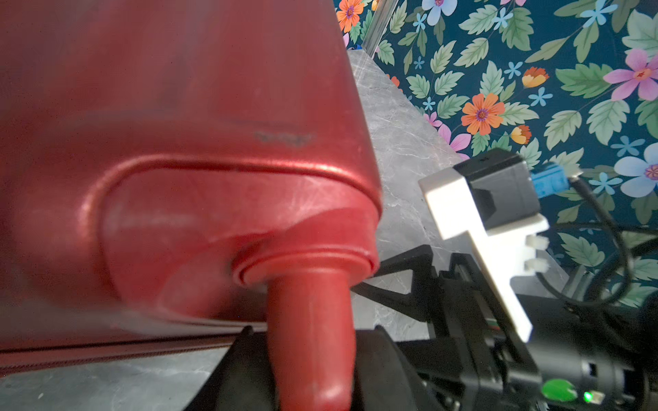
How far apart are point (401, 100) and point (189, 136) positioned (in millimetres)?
654

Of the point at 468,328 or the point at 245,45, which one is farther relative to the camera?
the point at 468,328

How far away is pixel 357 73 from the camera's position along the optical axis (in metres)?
0.608

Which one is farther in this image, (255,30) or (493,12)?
(493,12)

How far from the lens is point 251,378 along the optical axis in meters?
0.064

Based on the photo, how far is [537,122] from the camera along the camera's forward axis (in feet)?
1.512

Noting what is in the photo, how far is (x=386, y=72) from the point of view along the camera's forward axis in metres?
0.682

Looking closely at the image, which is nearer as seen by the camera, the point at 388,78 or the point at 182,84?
the point at 182,84

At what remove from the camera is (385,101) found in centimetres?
57.9

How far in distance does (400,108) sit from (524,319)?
551 mm

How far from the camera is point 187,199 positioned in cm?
5.4

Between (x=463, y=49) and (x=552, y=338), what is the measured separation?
1.950 feet

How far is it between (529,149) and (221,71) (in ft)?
2.111

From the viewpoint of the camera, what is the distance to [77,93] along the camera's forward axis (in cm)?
5.4

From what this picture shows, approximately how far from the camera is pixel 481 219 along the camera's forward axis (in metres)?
0.125

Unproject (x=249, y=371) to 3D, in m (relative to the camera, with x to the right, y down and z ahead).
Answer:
(-0.020, 0.045, 0.066)

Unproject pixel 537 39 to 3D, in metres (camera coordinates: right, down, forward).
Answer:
(0.412, -0.293, 0.424)
